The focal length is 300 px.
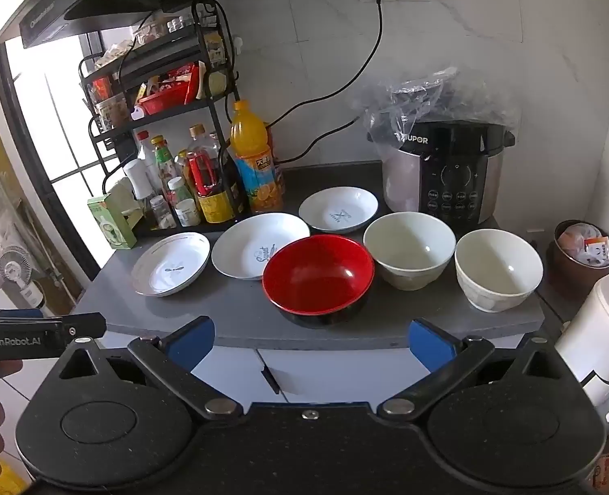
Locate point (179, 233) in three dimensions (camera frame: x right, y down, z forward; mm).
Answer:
(-337, -37, 760)

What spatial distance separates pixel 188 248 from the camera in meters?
0.691

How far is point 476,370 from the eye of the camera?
2.62 inches

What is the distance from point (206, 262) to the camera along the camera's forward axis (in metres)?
0.611

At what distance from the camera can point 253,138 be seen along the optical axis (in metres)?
0.620

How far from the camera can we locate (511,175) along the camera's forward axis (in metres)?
0.758

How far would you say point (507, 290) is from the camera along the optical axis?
1.432ft

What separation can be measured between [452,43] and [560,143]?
1.589ft

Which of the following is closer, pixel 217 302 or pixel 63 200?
pixel 217 302

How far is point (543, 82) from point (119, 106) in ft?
3.951

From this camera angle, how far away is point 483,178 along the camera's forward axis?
1.546ft

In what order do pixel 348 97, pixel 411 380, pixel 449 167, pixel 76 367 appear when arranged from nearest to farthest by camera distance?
pixel 76 367 → pixel 449 167 → pixel 411 380 → pixel 348 97

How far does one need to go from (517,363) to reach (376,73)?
751 millimetres

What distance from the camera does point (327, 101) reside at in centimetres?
71.0

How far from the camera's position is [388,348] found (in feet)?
1.505

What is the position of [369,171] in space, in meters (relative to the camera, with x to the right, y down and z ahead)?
(0.180, -0.211, 0.804)

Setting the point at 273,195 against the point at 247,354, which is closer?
the point at 247,354

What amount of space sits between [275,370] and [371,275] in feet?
0.951

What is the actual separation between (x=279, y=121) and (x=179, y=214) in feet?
1.192

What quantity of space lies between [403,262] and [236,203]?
1.346 ft

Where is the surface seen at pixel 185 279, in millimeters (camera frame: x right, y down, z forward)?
(-236, 64, 564)

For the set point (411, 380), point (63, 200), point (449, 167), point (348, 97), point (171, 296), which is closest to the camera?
point (449, 167)

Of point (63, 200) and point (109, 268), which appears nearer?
point (109, 268)
